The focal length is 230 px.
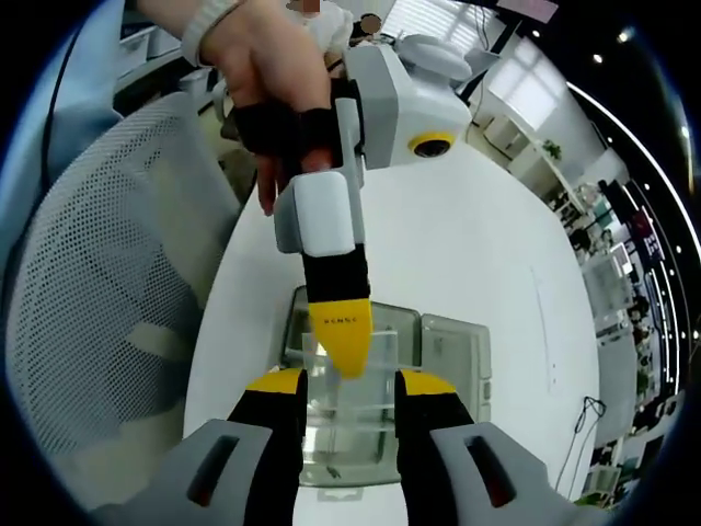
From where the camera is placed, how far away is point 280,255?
0.774ft

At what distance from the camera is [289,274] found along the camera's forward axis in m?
0.230

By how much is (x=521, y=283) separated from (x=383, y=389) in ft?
1.195

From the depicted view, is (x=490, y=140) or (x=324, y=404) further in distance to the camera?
(x=490, y=140)

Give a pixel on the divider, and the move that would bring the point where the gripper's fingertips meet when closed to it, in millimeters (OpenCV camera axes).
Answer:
[368, 396], offset (12, 61, 74)

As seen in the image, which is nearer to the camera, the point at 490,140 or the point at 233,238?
the point at 233,238

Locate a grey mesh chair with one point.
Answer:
[99, 317]

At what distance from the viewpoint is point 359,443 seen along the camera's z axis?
0.569 feet

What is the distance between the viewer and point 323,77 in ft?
0.259

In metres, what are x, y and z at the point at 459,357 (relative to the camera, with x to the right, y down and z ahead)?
(0.118, 0.098, 0.223)

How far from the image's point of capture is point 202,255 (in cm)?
21.0

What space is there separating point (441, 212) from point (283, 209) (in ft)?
1.098

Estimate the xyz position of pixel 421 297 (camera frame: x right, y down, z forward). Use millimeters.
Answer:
(84, 35, 272)

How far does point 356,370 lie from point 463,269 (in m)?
0.272

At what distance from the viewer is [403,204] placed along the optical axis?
1.116 ft

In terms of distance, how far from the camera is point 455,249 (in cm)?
33.6

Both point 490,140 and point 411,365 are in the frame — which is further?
point 490,140

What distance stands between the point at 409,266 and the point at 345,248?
0.214 m

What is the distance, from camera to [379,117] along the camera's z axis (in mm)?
89
